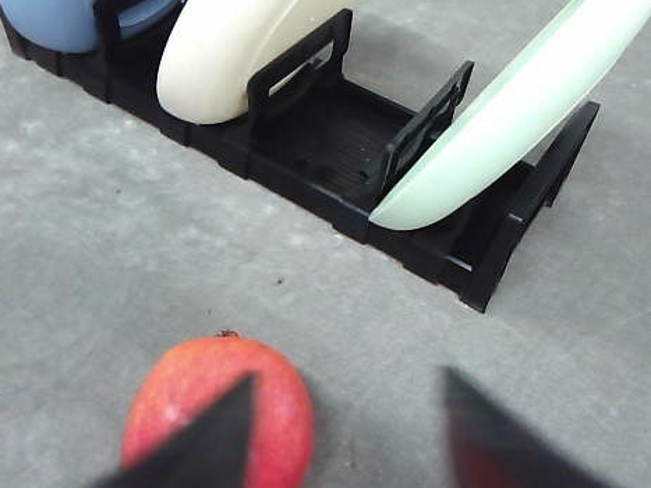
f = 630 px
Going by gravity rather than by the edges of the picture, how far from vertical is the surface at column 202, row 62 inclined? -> 14°.
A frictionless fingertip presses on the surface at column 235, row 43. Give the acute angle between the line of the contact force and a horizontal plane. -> 16°.
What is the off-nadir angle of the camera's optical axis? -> 40°.
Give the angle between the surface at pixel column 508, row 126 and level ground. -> 78°.
